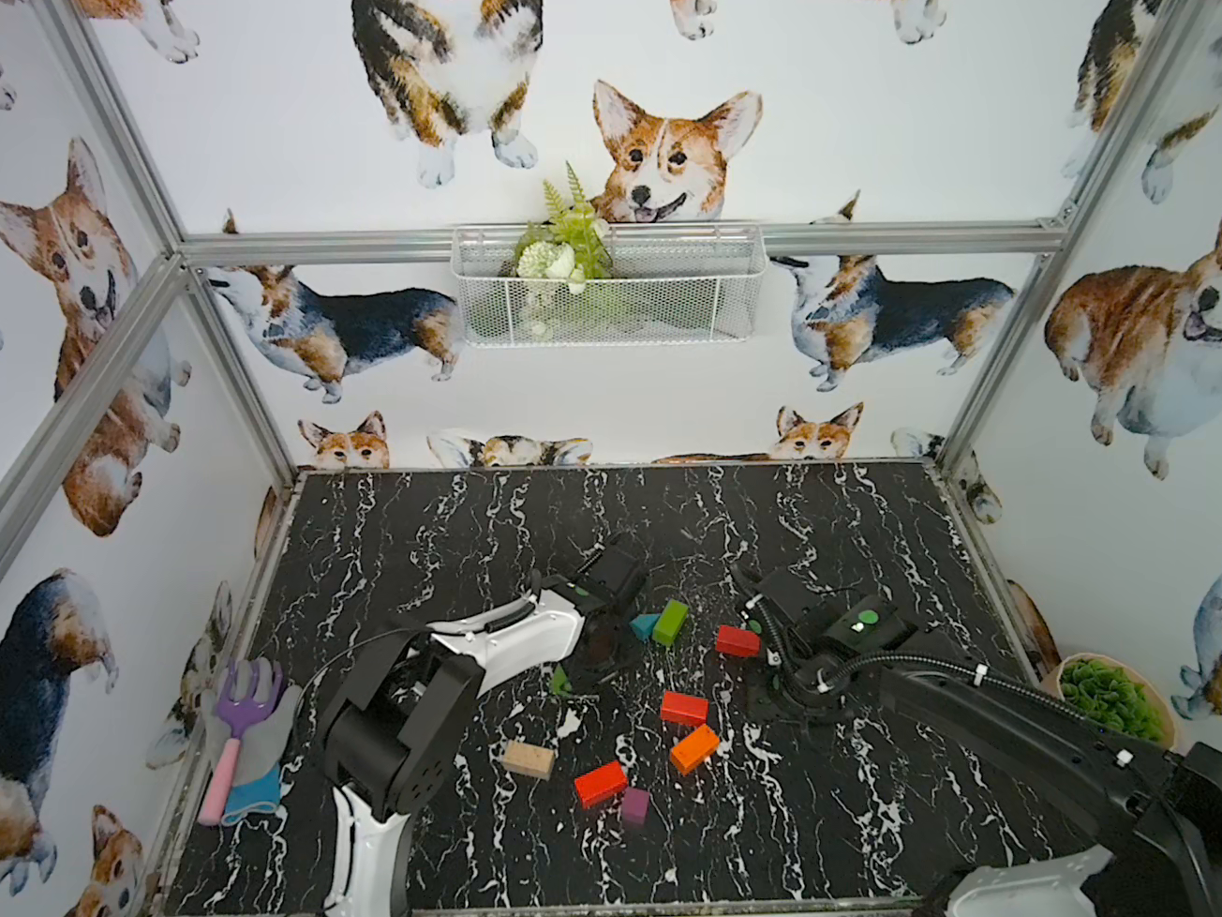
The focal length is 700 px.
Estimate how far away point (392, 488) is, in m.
1.23
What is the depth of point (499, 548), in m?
1.13
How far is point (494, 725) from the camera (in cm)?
93.9
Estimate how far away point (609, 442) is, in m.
1.26
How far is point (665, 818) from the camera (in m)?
0.86
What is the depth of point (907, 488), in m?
1.22
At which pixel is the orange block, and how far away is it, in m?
(696, 749), 0.888 m
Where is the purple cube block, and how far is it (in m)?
(637, 802), 0.862 m
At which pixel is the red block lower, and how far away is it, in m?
(596, 787), 0.856 m
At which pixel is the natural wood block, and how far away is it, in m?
(532, 760), 0.877 m
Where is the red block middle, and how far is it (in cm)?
(678, 709), 92.3 cm
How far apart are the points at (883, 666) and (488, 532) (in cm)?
73.2
